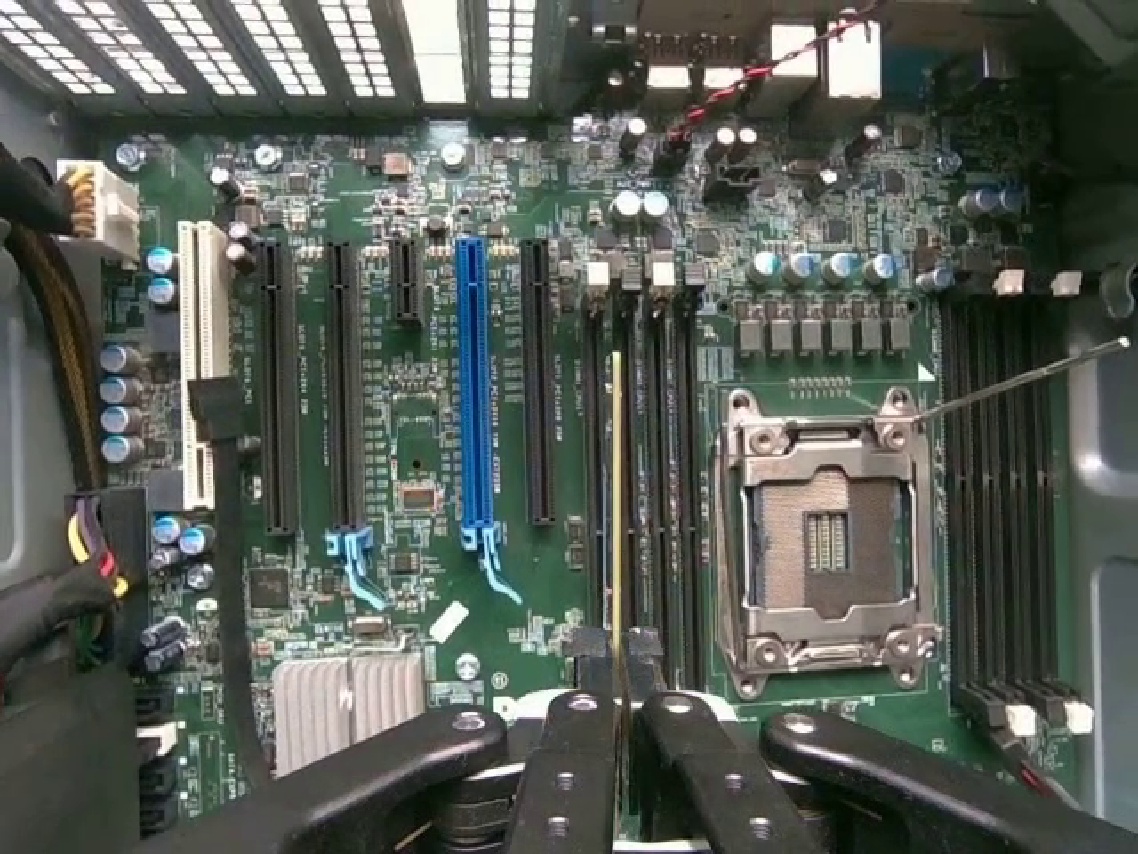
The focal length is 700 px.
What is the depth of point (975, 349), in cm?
23.8
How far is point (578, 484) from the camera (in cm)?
22.9
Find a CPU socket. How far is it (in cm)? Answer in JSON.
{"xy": [824, 499], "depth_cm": 23.4}
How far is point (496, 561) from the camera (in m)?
0.21
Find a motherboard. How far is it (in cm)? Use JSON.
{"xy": [578, 374], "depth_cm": 22.9}
